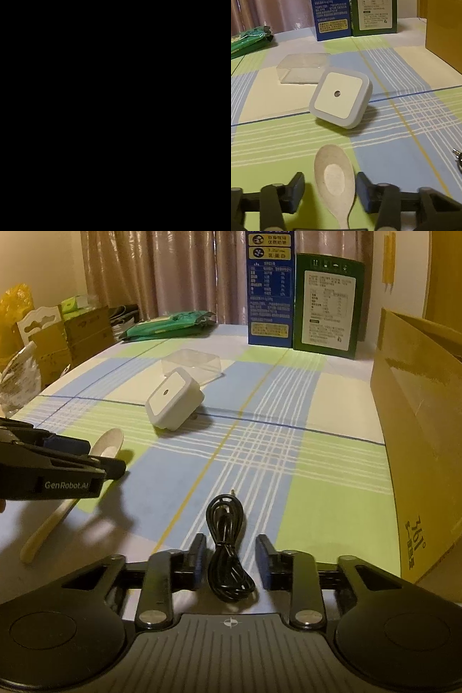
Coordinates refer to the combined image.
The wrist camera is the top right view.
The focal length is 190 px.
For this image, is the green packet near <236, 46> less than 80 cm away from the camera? Yes.
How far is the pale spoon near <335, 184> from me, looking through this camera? The pale spoon near <335, 184> sits about 15.1 cm away.
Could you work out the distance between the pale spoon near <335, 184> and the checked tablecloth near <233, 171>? It comes to 11.7 cm.
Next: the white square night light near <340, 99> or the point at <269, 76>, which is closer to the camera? The white square night light near <340, 99>.
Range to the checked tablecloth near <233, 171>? About 17.9 cm.
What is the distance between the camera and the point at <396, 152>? The camera is 19.0 cm from the point at <396, 152>.
